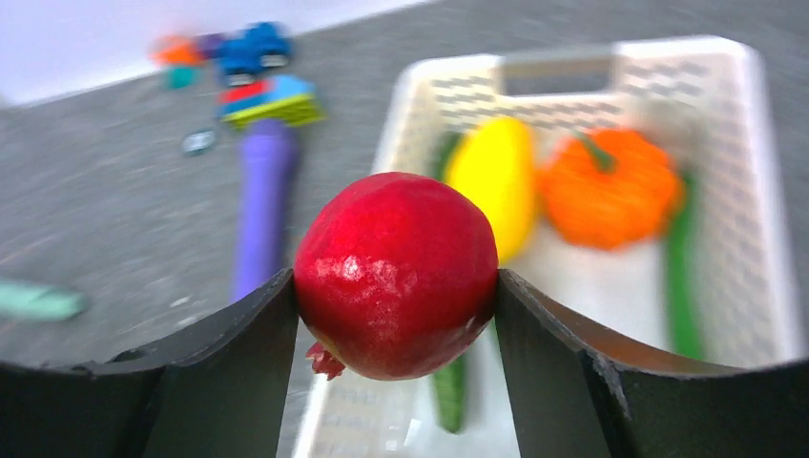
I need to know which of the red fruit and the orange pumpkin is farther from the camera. orange pumpkin
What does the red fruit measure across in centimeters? 6.6
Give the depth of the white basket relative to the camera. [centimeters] 21.9
